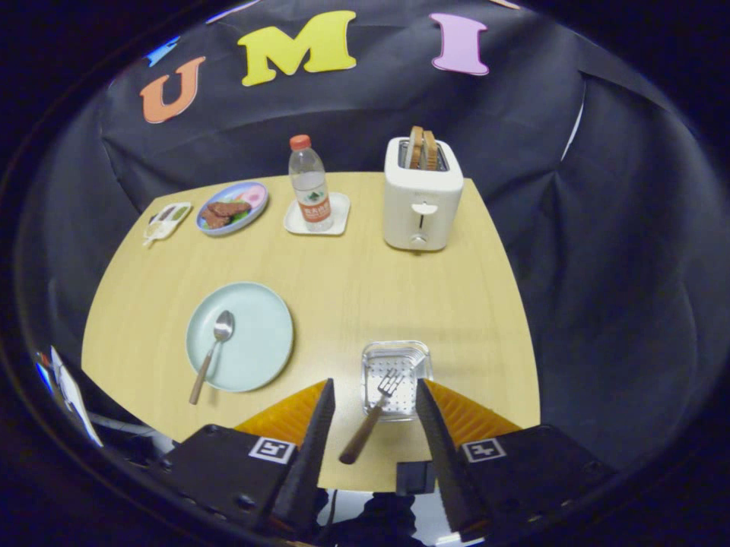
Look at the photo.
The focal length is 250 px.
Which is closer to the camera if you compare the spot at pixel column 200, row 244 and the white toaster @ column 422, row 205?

the white toaster @ column 422, row 205

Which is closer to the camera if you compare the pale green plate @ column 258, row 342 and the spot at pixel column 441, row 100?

the pale green plate @ column 258, row 342

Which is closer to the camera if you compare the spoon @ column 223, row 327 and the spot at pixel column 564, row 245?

the spoon @ column 223, row 327

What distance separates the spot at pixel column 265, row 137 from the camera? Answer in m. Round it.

0.61 m

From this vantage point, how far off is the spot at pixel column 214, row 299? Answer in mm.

386 mm

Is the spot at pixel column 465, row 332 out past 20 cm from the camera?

yep

